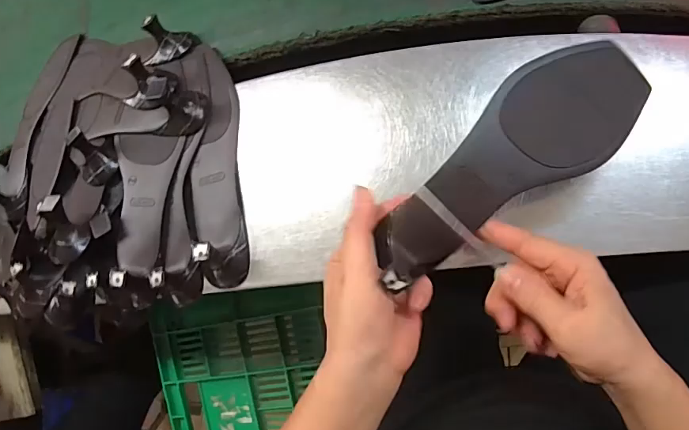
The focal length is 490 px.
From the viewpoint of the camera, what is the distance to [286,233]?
0.42 m

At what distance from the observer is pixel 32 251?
0.47 m

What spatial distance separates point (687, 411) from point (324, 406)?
250 mm

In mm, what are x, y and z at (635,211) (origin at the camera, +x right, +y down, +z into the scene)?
(236, -11, 347)

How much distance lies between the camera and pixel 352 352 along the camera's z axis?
0.29 m

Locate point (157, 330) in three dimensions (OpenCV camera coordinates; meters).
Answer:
(-0.296, 0.174, 0.709)

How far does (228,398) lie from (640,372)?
0.58 meters

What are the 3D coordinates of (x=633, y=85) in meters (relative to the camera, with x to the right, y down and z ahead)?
(0.208, -0.104, 0.303)

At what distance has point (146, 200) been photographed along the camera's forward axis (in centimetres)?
43.4

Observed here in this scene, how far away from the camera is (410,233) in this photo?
0.32m

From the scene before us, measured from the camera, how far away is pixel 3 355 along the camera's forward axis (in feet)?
2.26

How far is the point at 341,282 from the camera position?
0.31 m

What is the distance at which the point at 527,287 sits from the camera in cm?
28.6

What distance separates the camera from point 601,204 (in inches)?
14.00
